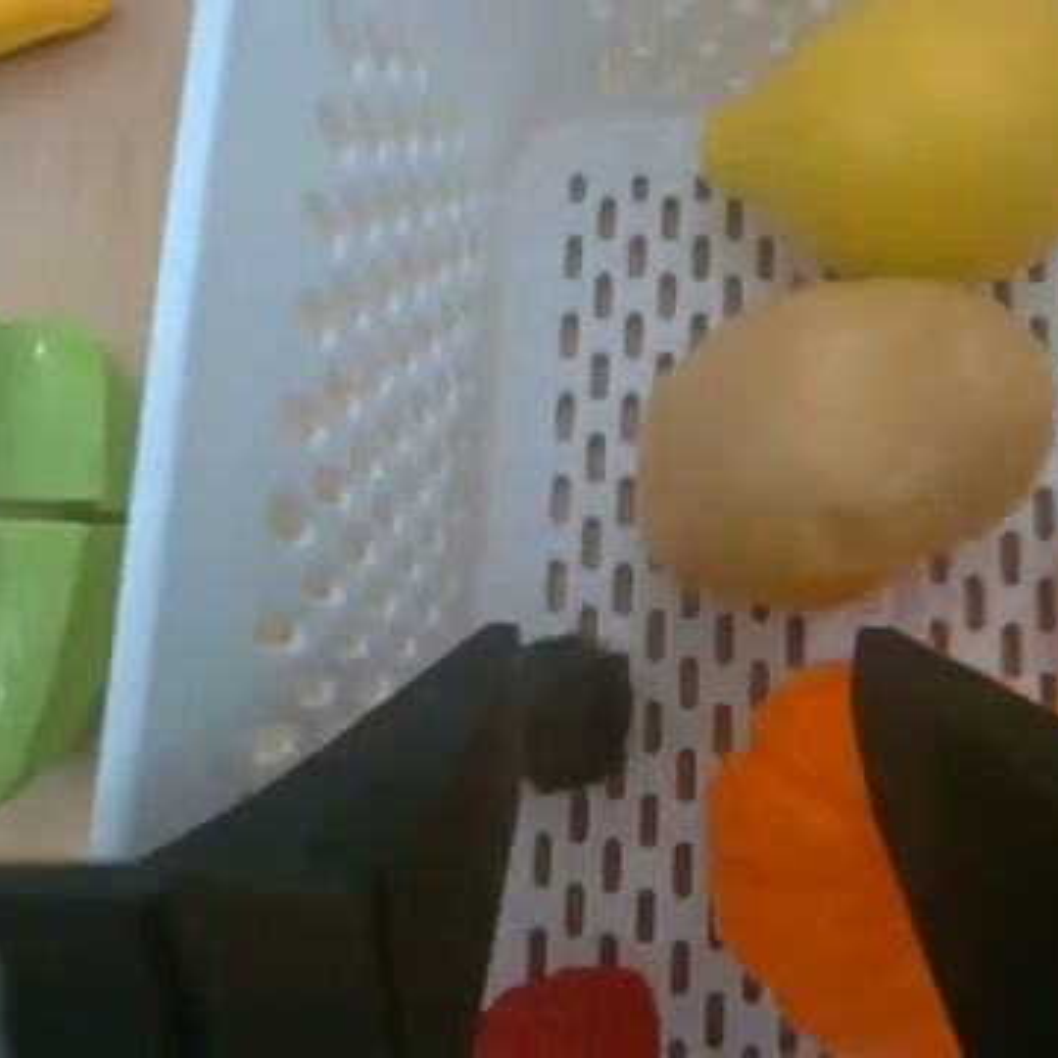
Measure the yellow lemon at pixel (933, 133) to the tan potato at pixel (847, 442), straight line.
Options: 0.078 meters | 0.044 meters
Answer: 0.044 meters
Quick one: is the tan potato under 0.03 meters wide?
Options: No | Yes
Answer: No
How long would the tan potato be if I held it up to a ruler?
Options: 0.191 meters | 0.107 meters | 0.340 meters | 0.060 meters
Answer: 0.060 meters
